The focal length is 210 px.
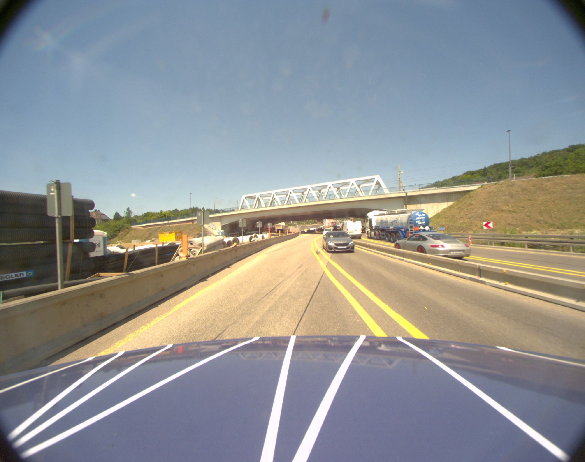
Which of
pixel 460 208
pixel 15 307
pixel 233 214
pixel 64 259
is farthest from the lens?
pixel 233 214

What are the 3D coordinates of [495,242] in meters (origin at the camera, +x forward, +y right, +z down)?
(13.94, 13.71, 0.65)

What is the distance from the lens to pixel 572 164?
58.8 meters

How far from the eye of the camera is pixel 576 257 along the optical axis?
31.3 ft

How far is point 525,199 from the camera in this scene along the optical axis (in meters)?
26.1

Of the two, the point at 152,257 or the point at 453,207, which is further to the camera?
the point at 453,207

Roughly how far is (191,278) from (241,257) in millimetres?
5332

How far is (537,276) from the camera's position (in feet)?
21.6

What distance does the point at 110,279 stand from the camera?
6.17m

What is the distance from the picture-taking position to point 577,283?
5684mm

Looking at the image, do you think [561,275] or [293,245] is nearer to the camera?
[561,275]

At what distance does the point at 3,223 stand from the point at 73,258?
1.71 m

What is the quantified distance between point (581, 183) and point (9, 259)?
49.1 metres

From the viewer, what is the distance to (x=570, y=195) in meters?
24.6

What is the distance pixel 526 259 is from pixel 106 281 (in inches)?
674

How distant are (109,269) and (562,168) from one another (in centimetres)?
10669

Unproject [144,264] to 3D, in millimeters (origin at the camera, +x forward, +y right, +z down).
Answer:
(8742, -6360, 1331)

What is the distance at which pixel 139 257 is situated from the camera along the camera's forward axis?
8.48 m

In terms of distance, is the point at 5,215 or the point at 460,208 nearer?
the point at 5,215

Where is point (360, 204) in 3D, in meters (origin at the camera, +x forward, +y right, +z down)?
(44.24, 14.28, -6.12)

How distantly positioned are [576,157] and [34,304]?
109 m

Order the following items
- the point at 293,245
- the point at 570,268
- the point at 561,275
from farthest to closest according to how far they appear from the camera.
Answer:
the point at 293,245 → the point at 570,268 → the point at 561,275

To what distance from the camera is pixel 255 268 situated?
9.37 m
